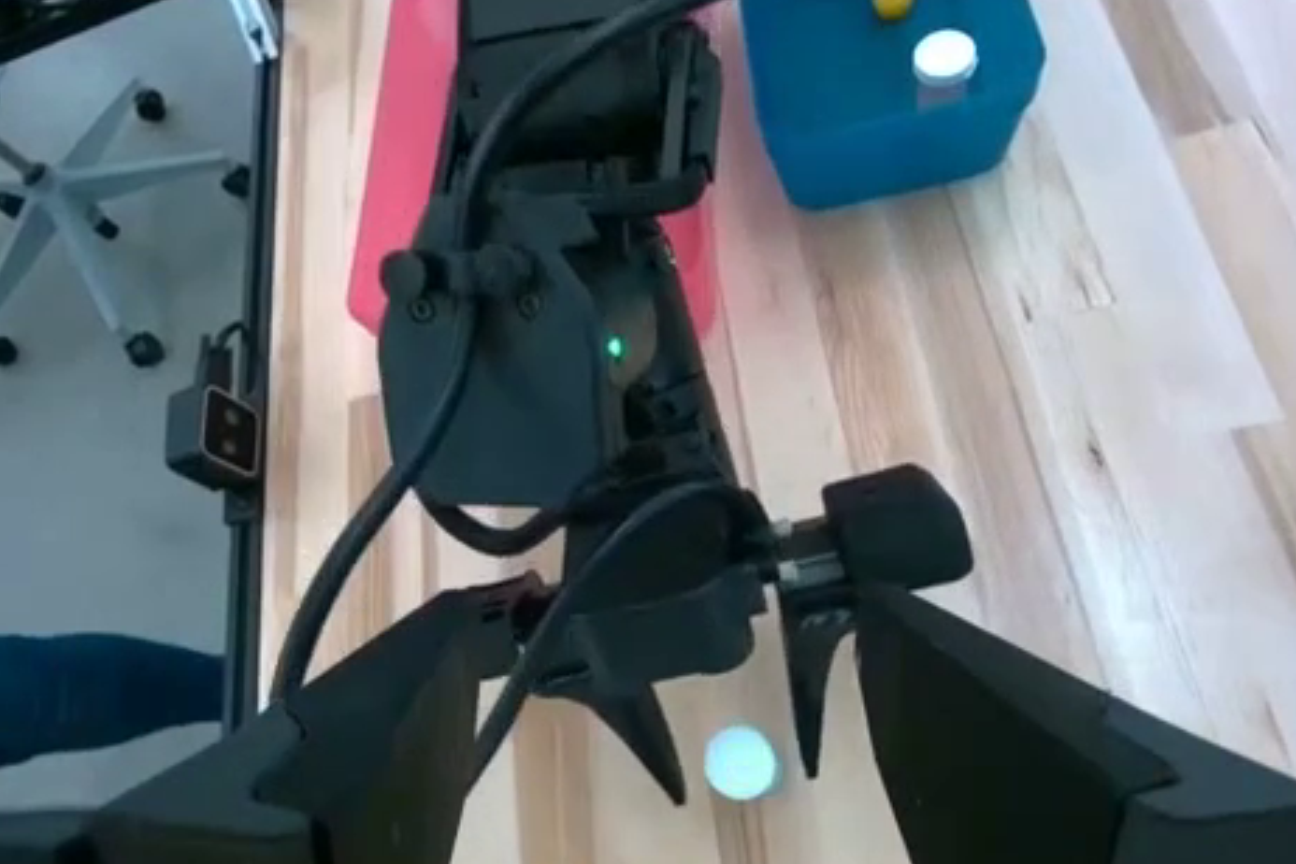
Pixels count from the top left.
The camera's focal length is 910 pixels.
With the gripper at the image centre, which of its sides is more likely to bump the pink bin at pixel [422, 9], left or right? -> left
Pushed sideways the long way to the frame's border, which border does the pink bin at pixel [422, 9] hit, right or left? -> right
